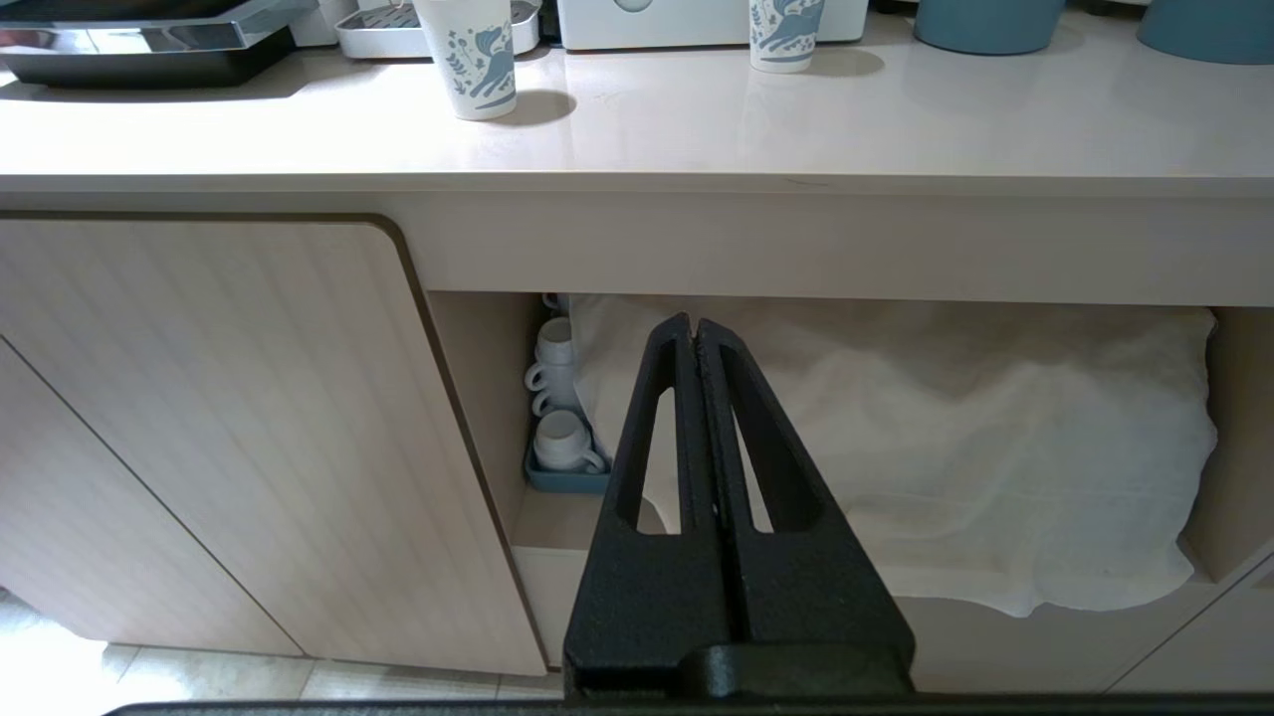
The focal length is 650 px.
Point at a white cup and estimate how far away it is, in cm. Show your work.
Position in the image: (784, 48)
Endpoints: (749, 36), (815, 36)
Apparent span = 815 − 749 = 66 px
Physical span ≈ 5.4 cm
Depth = focal length × physical span ÷ apparent span = 650 × 5.4 ÷ 66 = 53.2 cm
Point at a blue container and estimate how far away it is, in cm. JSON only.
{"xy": [1010, 33], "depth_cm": 55.8}
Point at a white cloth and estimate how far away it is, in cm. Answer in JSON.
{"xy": [1001, 421], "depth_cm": 68.9}
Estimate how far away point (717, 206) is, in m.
0.444
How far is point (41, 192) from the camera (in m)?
0.492
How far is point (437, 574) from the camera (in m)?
0.820
